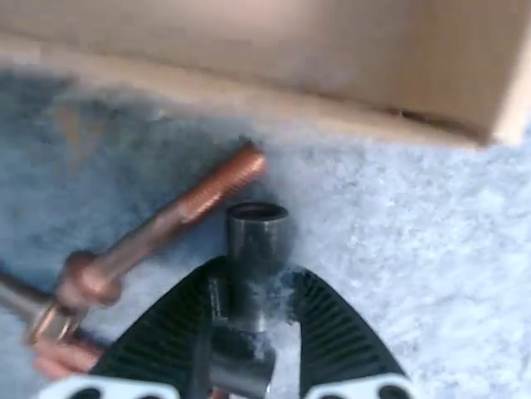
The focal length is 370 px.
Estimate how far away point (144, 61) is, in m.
0.103
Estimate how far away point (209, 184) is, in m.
0.108
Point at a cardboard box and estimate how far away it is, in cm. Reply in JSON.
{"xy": [413, 71], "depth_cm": 9.3}
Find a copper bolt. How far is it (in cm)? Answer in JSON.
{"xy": [91, 283], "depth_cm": 11.2}
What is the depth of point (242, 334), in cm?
13.1
